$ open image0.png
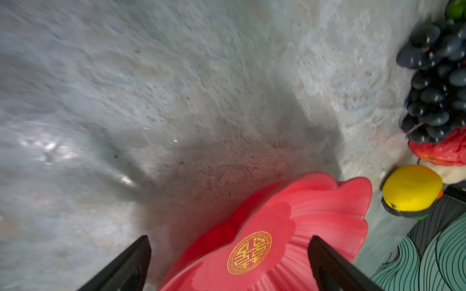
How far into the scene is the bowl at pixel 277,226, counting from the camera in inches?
about 6.5 inches
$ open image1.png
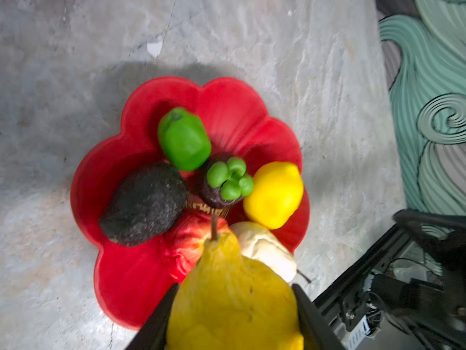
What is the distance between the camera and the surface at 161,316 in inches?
about 2.9 inches
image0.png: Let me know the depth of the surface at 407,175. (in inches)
about 10.7 inches
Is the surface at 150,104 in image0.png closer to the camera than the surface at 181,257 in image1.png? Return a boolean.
true
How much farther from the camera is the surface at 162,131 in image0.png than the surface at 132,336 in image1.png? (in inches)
1.5 inches
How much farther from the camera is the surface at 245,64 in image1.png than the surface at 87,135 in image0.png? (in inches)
8.0 inches
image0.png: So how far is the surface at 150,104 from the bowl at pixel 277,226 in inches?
about 6.0 inches
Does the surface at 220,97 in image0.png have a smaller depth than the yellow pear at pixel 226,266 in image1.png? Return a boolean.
false
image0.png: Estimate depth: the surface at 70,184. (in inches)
about 3.5 inches
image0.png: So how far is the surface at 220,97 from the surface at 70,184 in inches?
about 3.8 inches
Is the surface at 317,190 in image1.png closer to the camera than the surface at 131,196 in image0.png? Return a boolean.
false
